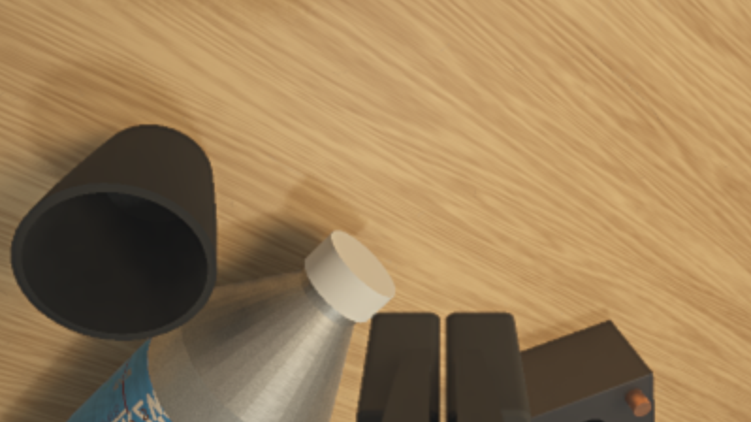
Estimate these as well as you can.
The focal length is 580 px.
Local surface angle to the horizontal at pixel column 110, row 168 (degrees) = 86 degrees
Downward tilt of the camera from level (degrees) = 61 degrees
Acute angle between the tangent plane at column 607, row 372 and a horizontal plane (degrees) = 90 degrees
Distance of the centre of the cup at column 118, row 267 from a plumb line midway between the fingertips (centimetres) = 7.0 cm
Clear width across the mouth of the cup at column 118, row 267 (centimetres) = 4.3 cm
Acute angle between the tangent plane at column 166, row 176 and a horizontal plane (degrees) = 85 degrees
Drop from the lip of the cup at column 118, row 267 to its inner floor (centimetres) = 5.5 cm
